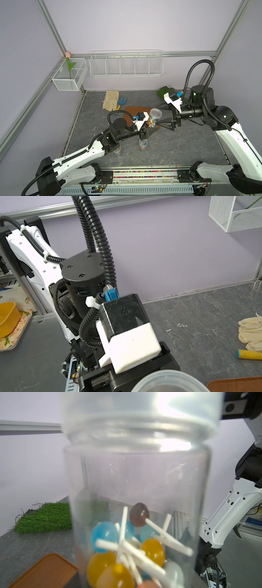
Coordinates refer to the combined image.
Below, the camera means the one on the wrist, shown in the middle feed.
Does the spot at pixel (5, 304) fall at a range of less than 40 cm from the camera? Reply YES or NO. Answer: NO
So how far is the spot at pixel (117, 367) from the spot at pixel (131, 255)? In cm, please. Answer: They're about 64 cm apart.
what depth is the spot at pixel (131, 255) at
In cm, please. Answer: Around 74 cm.
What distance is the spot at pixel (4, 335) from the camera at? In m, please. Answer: Looks like 0.75 m.
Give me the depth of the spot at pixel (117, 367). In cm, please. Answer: That's 13 cm.
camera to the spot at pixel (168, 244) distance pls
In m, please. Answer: The spot at pixel (168, 244) sits about 0.73 m away.
